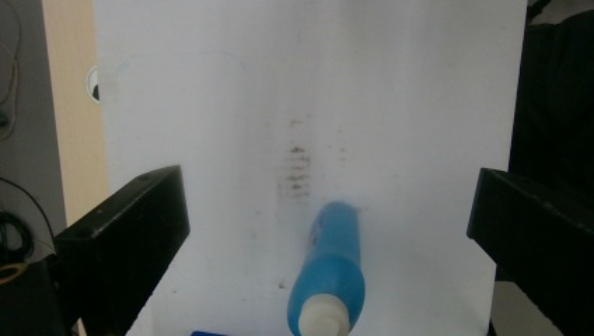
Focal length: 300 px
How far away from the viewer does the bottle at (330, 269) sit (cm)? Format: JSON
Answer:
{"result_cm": 21.6}
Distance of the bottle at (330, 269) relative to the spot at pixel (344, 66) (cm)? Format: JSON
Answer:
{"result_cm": 23.0}
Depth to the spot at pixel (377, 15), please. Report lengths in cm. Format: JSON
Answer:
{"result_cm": 33.2}
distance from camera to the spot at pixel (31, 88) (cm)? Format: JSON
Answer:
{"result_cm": 117.4}
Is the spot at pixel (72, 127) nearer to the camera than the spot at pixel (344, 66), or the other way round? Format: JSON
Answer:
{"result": "spot at pixel (344, 66)"}
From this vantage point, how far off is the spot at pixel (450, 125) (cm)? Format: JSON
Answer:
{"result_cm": 33.6}
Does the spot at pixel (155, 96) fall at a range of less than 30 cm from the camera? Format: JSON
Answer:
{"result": false}
